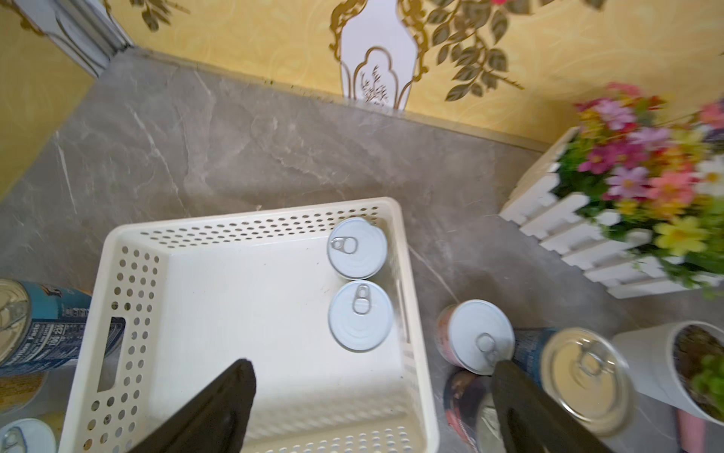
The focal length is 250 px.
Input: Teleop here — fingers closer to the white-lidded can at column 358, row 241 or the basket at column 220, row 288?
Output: white-lidded can
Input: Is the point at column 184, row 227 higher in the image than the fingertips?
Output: Yes.
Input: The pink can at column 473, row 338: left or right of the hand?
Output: right
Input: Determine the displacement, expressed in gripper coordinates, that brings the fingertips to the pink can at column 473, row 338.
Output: 11.8 centimeters to the right / 14.3 centimeters down / 14.1 centimeters forward.
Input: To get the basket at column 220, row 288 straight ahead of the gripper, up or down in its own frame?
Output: Down.
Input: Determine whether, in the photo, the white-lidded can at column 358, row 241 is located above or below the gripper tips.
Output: Above.
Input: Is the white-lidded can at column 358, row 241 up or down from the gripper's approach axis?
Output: Down.
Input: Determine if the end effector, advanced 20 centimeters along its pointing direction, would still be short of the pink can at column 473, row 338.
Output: No.
